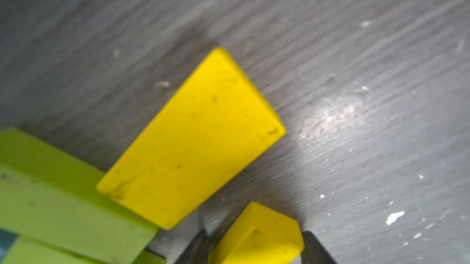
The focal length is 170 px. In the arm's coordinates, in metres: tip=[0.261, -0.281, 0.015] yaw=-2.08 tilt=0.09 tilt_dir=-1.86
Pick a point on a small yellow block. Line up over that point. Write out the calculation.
Small yellow block: at (254, 253)
Spot straight below the gripper: (251, 243)
Error right in the image ≈ 0.000 m
Error up in the image ≈ 0.013 m (measured in the arm's xy plane; from this camera angle, the point appears below the landing spot)
Image right, in the arm's axes = (cos(yaw), sin(yaw)) = (cos(-2.08), sin(-2.08)) = (-0.487, -0.873)
Image up, in the arm's axes = (-sin(yaw), cos(yaw)) = (0.873, -0.487)
Move = error right * image right + error up * image up = 0.000 * (-0.487, -0.873) + 0.013 * (0.873, -0.487) = (0.011, -0.006) m
Target = tip + move = (0.261, -0.281) + (0.011, -0.006) = (0.272, -0.287) m
Distance to move = sqrt(0.011^2 + (-0.006)^2) = 0.013 m
Lined up already (within 0.02 m)? 0.013 < 0.02, so yes
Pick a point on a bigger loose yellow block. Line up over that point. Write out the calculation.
Bigger loose yellow block: at (194, 140)
Spot straight below the gripper: (251, 243)
Error right in the image ≈ -0.018 m
Error up in the image ≈ 0.065 m
Image right, in the arm's axes = (cos(yaw), sin(yaw)) = (cos(-2.08), sin(-2.08)) = (-0.487, -0.873)
Image up, in the arm's axes = (-sin(yaw), cos(yaw)) = (0.873, -0.487)
Move = error right * image right + error up * image up = -0.018 * (-0.487, -0.873) + 0.065 * (0.873, -0.487) = (0.066, -0.016) m
Target = tip + move = (0.261, -0.281) + (0.066, -0.016) = (0.327, -0.297) m
Distance to move = sqrt(0.066^2 + (-0.016)^2) = 0.068 m
Lined up already (within 0.02 m)? 0.068 >= 0.02, so no
